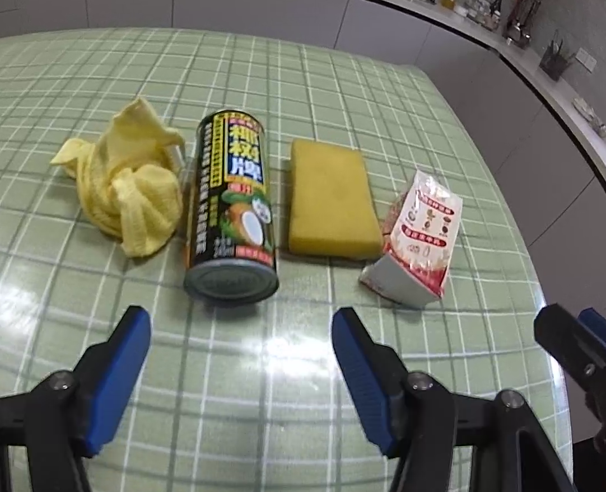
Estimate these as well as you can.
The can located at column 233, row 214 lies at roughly 17.8 cm from the camera.
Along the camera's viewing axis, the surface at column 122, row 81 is 29.7 cm out.
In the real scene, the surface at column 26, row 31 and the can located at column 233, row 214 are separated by 189.6 cm, point to point.
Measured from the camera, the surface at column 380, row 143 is 34.3 cm away.
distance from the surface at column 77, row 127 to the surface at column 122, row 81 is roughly 8.7 cm
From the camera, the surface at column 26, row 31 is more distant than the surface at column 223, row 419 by 86.9 cm.
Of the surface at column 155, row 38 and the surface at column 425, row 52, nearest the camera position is the surface at column 155, row 38.
